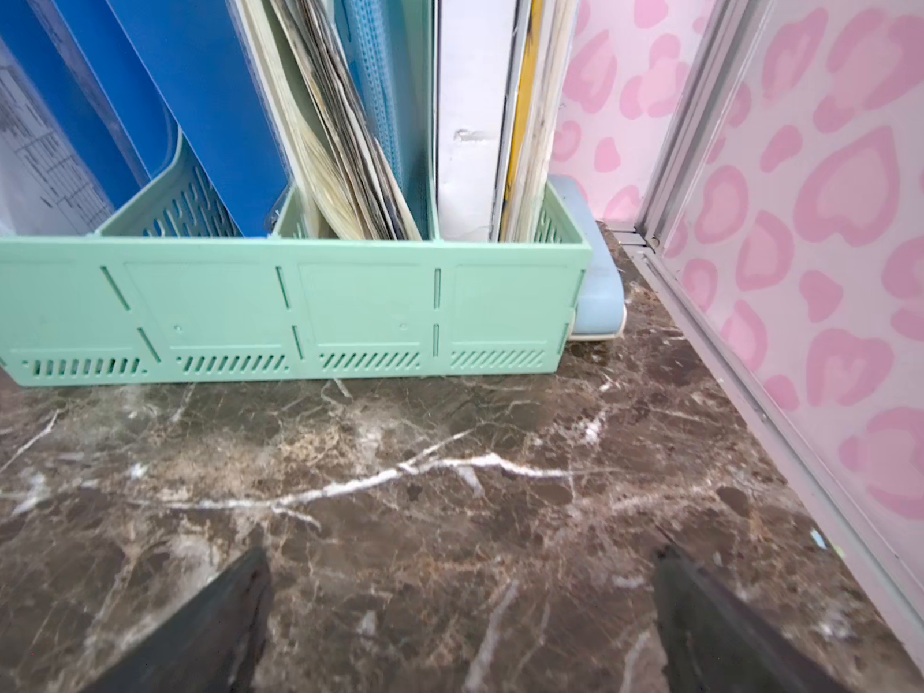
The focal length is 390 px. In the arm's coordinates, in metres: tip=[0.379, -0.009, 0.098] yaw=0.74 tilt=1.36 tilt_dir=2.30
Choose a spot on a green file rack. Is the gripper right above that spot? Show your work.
Green file rack: at (210, 313)
Going straight down, the gripper lands at: (448, 676)
Error right in the image ≈ -0.137 m
Error up in the image ≈ 0.130 m
Image right, in the arm's axes = (cos(yaw), sin(yaw)) = (cos(0.74), sin(0.74)) = (0.738, 0.674)
Image up, in the arm's axes = (-sin(yaw), cos(yaw)) = (-0.674, 0.738)
Move = error right × image right + error up × image up = -0.137 × (0.738, 0.674) + 0.130 × (-0.674, 0.738) = (-0.189, 0.004) m
Goal = tip + move = (0.379, -0.009) + (-0.189, 0.004) = (0.190, -0.005) m
Distance to move = √((-0.189)² + 0.004²) = 0.189 m
Lined up (within 0.02 m)? 0.189 ≥ 0.02, so no
